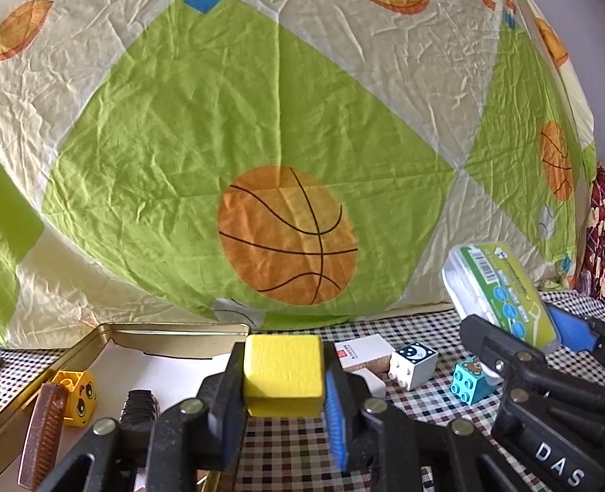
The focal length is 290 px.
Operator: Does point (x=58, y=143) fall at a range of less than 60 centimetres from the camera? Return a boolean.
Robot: True
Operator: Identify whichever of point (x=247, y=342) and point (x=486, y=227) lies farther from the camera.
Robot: Point (x=486, y=227).
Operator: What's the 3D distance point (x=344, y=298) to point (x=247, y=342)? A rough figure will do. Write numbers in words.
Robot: Twenty-five centimetres.
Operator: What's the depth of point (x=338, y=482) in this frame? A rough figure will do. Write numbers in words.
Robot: Fifteen centimetres.
